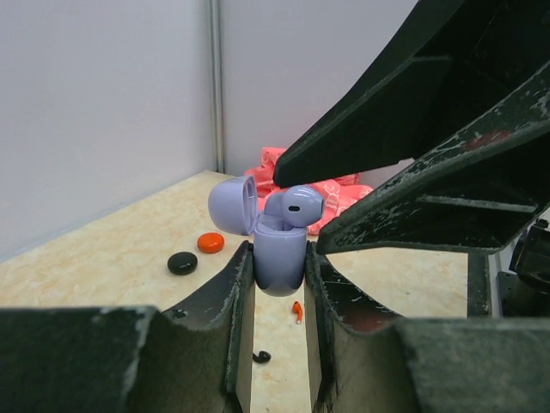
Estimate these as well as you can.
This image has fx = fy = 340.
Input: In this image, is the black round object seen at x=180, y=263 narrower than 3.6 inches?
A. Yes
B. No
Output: A.
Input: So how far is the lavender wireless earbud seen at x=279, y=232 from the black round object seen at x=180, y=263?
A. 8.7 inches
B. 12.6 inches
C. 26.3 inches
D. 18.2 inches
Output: D.
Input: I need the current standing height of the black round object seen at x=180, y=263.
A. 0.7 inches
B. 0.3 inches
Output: A.
